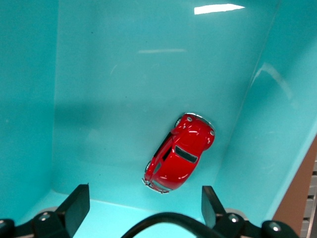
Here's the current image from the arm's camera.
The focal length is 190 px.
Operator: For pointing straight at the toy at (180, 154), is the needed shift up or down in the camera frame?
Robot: Up, as the camera sees it.
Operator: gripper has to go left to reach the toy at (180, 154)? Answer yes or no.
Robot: No
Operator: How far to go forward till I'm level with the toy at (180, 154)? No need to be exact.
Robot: Approximately 6 cm.
